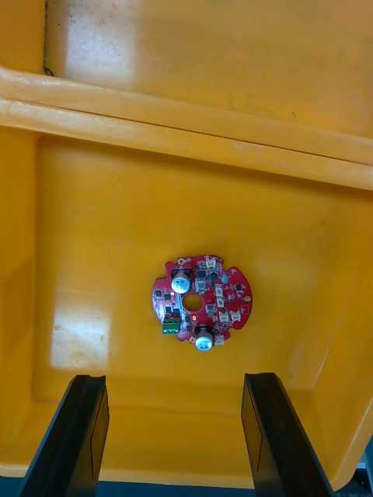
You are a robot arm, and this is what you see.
narrower than 20cm, the round red circuit board? True or false?
Answer:
True.
